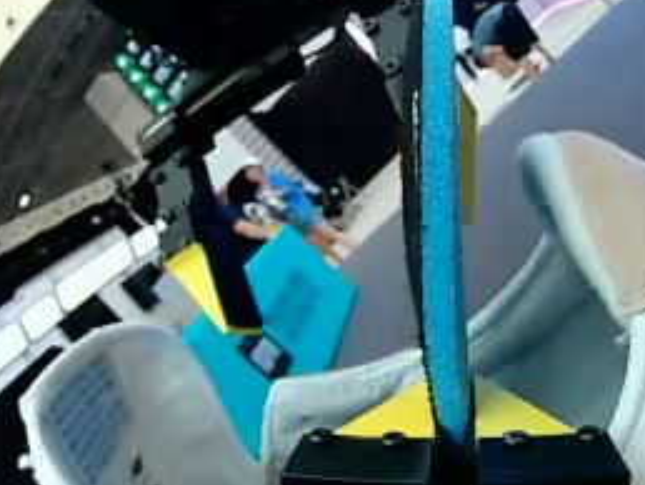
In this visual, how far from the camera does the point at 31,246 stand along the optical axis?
6.871 metres

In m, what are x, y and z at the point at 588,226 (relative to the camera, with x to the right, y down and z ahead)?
(0.046, -0.002, 0.083)

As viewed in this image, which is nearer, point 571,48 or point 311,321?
point 311,321

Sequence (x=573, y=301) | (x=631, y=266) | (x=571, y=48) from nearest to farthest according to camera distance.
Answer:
(x=631, y=266), (x=573, y=301), (x=571, y=48)

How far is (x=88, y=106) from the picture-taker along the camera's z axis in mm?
7357

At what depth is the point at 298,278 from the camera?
668mm

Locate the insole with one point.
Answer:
(443, 216)

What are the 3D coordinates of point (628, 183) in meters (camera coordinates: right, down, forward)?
(0.055, -0.010, 0.083)

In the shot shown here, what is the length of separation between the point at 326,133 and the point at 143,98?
9.546ft

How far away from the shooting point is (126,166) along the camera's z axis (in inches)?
297.88

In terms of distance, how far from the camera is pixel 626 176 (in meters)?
0.084

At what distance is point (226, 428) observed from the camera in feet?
0.513

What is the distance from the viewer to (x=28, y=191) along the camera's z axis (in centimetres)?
719.6

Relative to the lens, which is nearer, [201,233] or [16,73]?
[201,233]

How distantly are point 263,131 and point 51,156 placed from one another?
346.8 cm

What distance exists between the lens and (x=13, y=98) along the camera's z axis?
6.031m

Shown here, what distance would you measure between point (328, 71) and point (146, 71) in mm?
2907

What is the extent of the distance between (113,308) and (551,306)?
298.26 inches
